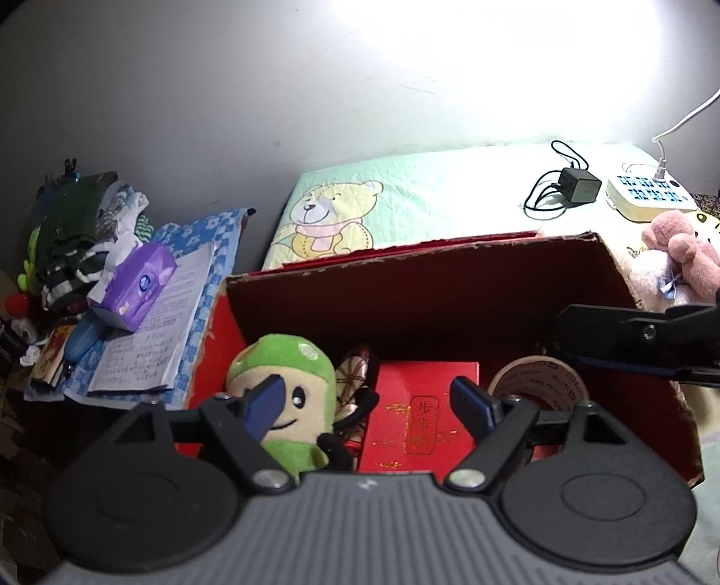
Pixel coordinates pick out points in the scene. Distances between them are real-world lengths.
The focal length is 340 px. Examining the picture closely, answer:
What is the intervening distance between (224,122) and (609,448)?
70.2cm

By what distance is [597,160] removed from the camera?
0.496 metres

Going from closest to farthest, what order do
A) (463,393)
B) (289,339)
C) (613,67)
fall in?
(463,393) < (289,339) < (613,67)

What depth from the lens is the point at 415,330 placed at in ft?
0.891

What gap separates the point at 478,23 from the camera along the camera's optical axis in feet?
1.300

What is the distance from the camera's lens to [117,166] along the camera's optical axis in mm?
575

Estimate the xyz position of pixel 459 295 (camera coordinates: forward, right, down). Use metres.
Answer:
(0.246, 0.066, -0.003)

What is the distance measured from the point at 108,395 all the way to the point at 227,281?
0.340 meters

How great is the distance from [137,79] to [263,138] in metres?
0.319

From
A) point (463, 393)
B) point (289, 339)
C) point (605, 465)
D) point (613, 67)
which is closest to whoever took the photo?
point (605, 465)

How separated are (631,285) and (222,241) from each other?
0.573 metres

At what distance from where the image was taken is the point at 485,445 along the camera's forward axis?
72mm

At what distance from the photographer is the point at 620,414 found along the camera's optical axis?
0.586ft

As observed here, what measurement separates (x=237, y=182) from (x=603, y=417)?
727mm

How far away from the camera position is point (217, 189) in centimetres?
65.4

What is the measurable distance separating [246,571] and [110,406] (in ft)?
1.607

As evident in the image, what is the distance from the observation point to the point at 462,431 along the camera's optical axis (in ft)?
0.713

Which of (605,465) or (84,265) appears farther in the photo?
(84,265)

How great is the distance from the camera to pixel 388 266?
22.9 centimetres

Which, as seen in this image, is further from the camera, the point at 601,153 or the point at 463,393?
the point at 601,153

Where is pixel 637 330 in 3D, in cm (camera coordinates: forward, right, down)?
(7.6, 7.9, 0.9)

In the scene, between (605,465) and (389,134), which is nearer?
(605,465)

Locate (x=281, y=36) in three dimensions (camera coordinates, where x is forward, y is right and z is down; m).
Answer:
(0.423, -0.151, -0.445)
